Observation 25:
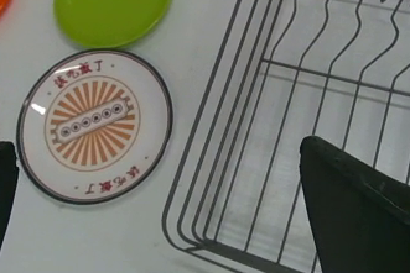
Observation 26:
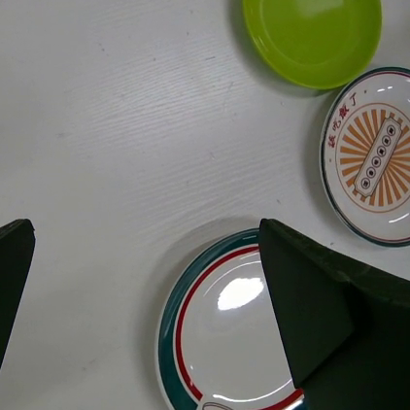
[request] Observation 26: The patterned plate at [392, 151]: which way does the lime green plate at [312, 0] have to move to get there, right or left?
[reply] right
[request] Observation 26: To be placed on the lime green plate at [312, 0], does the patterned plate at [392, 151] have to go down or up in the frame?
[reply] up
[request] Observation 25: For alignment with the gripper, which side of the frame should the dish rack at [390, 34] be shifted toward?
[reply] left
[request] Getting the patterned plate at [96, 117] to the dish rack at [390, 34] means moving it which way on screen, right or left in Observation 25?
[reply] right
